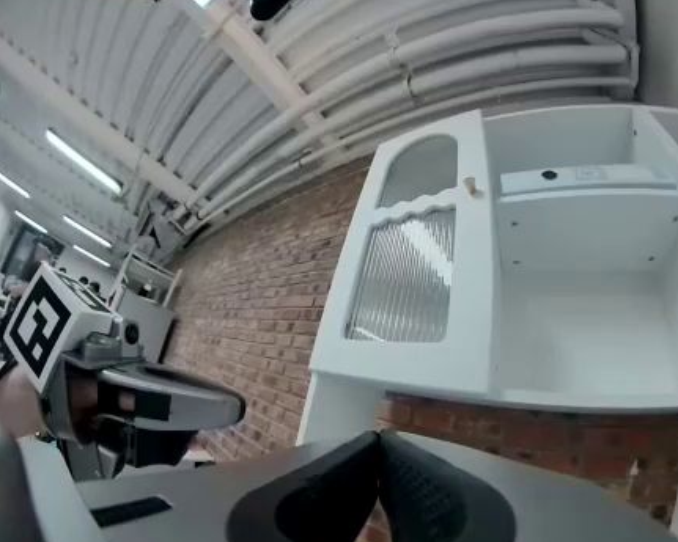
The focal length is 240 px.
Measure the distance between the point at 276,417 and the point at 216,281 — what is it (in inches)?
58.34

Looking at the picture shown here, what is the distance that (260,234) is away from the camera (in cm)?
183.5

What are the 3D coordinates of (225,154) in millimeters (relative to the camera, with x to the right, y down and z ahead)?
(-1155, -1188, 2297)

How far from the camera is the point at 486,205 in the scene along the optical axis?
1.145ft

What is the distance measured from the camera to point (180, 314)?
232.7cm

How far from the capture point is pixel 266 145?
182.4 cm

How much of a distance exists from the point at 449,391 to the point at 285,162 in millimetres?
1844

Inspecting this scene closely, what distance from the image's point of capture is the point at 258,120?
186.8cm

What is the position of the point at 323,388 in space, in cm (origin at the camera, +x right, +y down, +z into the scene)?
(-3.5, 22.0, 41.5)

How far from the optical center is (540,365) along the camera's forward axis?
1.229 feet

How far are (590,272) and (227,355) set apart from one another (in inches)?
64.78

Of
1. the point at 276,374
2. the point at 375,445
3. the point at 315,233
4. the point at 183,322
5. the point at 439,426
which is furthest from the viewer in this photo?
the point at 183,322

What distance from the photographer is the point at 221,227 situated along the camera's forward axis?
2.79 meters

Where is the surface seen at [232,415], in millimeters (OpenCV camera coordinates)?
(-83, 103, 151)

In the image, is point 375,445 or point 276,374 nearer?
point 375,445

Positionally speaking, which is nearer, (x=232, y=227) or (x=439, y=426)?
(x=439, y=426)

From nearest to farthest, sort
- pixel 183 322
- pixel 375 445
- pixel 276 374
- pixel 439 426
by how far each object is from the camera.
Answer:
1. pixel 375 445
2. pixel 439 426
3. pixel 276 374
4. pixel 183 322

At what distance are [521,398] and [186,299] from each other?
113.90 inches

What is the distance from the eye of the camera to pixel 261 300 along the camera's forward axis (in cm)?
134.0

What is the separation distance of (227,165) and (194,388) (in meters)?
2.13

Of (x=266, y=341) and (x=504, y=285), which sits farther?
(x=266, y=341)

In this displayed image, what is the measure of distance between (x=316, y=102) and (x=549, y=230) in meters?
1.33

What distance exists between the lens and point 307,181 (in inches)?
71.34
